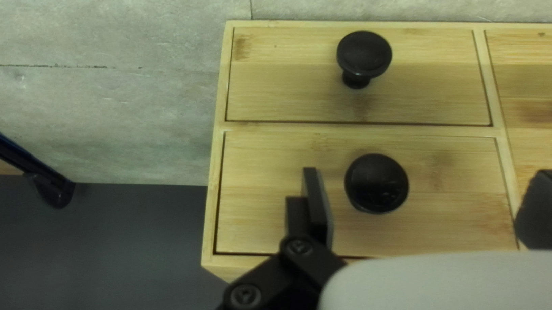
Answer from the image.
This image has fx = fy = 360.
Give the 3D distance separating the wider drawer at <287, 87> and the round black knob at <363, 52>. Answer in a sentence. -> It's about 0.049 metres.
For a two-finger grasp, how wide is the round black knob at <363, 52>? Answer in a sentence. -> My estimate is 0.029 metres.
